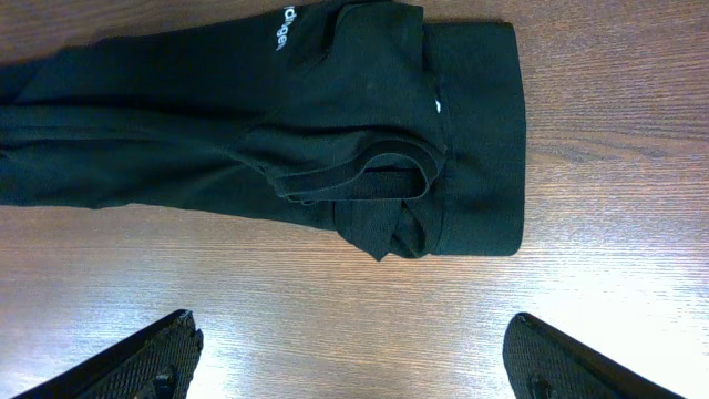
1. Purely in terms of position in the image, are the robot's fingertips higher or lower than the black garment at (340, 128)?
In the image, the robot's fingertips appear lower than the black garment at (340, 128).
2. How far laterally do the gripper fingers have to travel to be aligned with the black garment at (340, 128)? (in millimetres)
Compared with the fingertips, the black garment sits off to the side by 10 mm to the left.
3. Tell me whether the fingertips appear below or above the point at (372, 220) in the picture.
The fingertips appear below the point at (372, 220) in the picture.
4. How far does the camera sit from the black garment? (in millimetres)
The estimated depth of the black garment from the camera is 278 mm.
